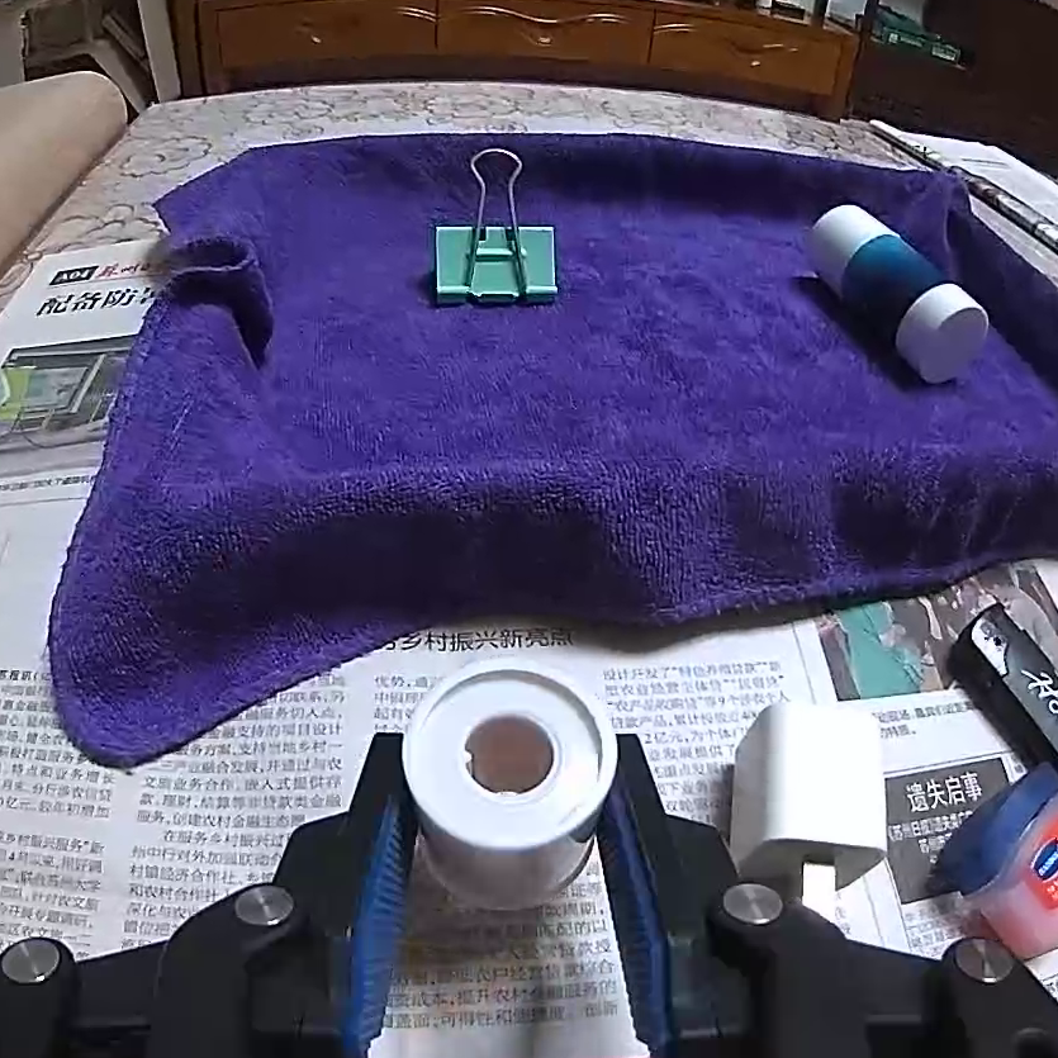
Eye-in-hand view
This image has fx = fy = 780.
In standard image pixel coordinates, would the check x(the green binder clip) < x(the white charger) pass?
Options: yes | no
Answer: yes
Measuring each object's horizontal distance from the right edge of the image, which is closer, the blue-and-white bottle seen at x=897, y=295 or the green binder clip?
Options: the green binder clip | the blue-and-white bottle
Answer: the blue-and-white bottle
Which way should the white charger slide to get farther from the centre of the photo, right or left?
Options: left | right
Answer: right
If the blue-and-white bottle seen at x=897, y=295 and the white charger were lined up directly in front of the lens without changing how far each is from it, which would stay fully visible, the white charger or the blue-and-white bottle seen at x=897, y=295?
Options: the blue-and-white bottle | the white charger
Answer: the white charger
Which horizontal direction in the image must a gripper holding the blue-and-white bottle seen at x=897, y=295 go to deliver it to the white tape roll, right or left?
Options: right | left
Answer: left
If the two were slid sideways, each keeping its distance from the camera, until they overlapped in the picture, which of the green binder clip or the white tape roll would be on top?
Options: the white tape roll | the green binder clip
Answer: the white tape roll
